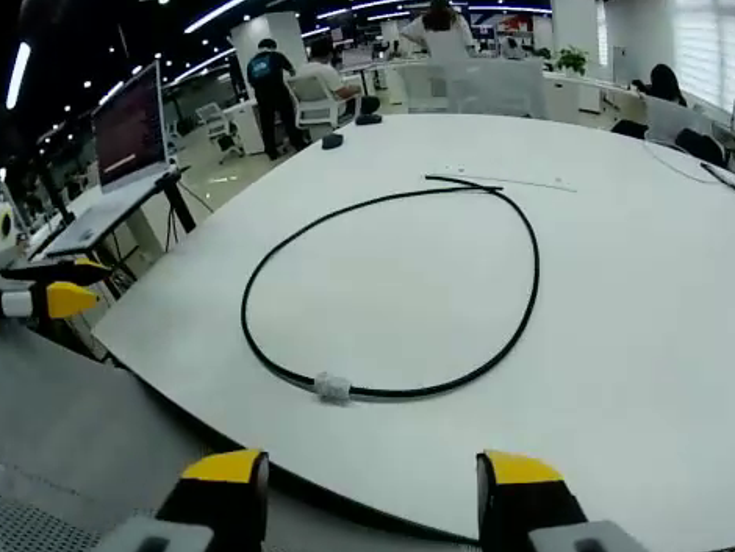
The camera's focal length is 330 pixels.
**As seen in the photo, which lies farther from the camera: the gland near x=332, y=387 or the point at x=393, y=208?**
the point at x=393, y=208

**Please identify which of the point at x=155, y=177 and the point at x=657, y=333 is nearest the camera.**
the point at x=657, y=333

**Which of these is closer to the viewer: the point at x=216, y=469 or the point at x=272, y=111?**
the point at x=216, y=469

**I want to know how far the point at x=518, y=322 is from the camera. Round it.**
29 centimetres

**distance from the gland near x=332, y=387 to the point at x=518, y=322? Round it.**
18 centimetres

**I'd like the distance from the camera to the point at x=216, y=135. Round it.**
400 centimetres

**what is distance between the point at x=393, y=208 and the point at x=272, y=111
Round it.**
344 centimetres

